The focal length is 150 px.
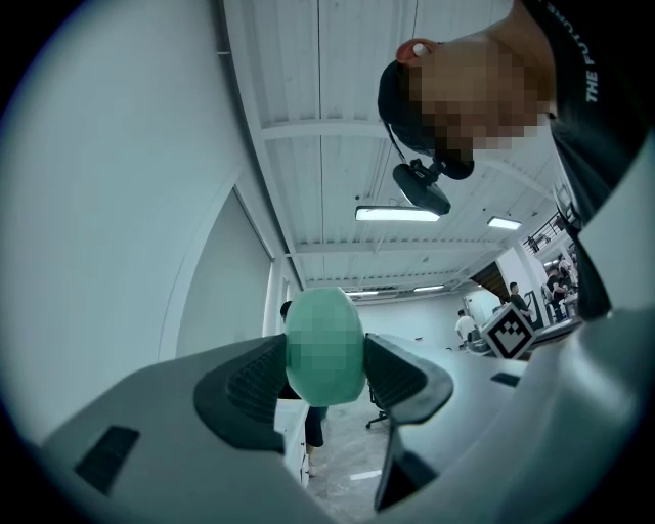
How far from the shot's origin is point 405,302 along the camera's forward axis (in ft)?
15.826

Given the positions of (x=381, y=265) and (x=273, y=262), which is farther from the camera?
(x=381, y=265)

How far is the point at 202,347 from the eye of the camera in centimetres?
79.4

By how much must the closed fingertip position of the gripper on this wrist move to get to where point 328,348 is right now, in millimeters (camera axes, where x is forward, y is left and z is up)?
(-23, 7, 1)

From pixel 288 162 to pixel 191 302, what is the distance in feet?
5.037

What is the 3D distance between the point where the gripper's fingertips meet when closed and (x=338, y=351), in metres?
0.023

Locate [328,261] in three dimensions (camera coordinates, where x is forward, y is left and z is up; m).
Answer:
(3.296, -0.030, 0.008)

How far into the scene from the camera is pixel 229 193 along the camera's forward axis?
1.222m

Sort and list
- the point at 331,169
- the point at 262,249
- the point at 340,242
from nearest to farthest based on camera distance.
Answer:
1. the point at 331,169
2. the point at 262,249
3. the point at 340,242

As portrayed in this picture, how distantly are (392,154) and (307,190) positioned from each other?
105.2cm

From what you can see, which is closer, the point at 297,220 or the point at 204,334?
the point at 204,334

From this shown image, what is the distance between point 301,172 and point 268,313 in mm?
1857

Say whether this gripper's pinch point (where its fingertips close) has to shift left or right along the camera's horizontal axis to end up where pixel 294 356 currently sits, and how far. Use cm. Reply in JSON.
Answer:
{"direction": "left", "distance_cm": 2.9}

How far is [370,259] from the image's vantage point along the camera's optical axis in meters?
3.305

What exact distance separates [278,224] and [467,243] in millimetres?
3946

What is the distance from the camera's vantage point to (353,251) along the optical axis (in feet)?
8.672

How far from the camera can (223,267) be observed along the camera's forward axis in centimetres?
115.9

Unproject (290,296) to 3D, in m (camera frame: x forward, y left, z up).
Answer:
(3.281, 0.791, -0.750)

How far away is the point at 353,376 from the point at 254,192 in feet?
5.540

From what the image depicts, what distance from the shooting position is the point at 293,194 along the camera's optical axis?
1.824m

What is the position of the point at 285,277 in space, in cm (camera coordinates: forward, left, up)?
(307.7, 84.2, -32.5)

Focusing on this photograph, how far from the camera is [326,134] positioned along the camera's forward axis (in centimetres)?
105.8

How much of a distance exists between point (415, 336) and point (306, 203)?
4952 millimetres

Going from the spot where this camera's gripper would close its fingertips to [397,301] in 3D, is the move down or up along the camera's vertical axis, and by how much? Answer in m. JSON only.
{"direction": "down", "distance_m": 1.274}

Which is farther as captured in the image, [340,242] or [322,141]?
[340,242]

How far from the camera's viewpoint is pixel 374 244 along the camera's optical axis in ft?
8.910

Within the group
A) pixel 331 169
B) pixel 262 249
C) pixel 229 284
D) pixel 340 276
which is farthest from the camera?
pixel 340 276
